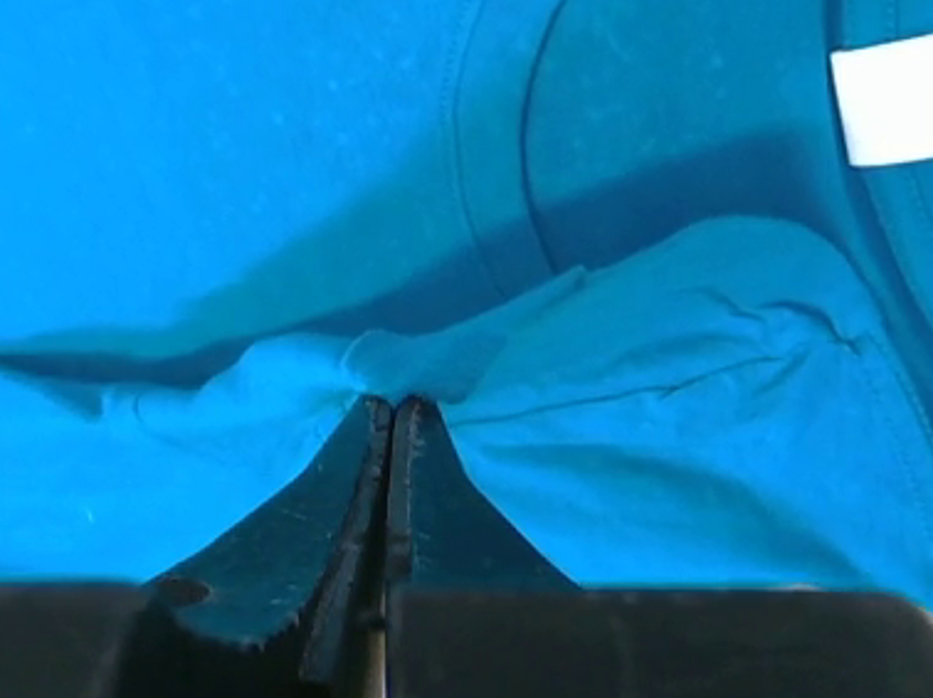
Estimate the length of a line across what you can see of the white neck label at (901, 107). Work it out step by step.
Real span ≈ 2.5 cm
Edges: (892, 44), (910, 161)
Span in pixels = √((910 - 892)² + (161 - 44)²) = 118 px
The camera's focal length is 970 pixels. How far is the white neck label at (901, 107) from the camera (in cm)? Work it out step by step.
Depth = focal length · real span / span in pixels = 970 · 2.5 / 118 = 20.6 cm
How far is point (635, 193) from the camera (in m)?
0.238
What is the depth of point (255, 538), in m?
0.088
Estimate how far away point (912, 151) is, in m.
0.208
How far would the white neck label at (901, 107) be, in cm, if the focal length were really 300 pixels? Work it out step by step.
Depth = focal length · real span / span in pixels = 300 · 2.5 / 118 = 6.4 cm
